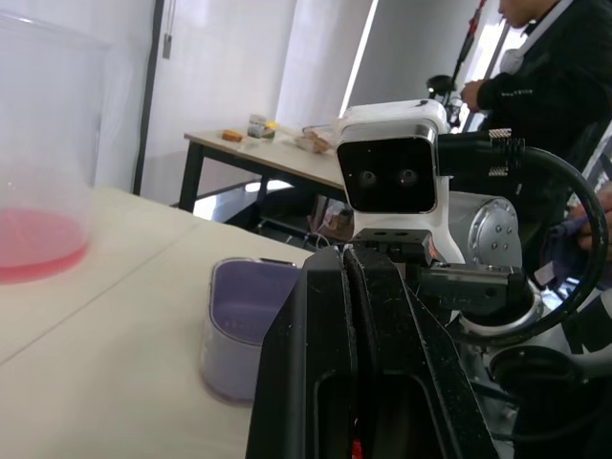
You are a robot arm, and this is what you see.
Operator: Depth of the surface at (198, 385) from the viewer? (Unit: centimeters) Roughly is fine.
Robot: 33 cm
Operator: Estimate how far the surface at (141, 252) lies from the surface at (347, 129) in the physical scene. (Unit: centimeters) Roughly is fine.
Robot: 45 cm
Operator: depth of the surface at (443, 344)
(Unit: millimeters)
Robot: 62 mm
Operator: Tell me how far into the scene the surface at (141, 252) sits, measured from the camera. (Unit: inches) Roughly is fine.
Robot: 21 in
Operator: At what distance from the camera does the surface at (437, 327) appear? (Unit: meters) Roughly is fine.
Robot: 0.06 m
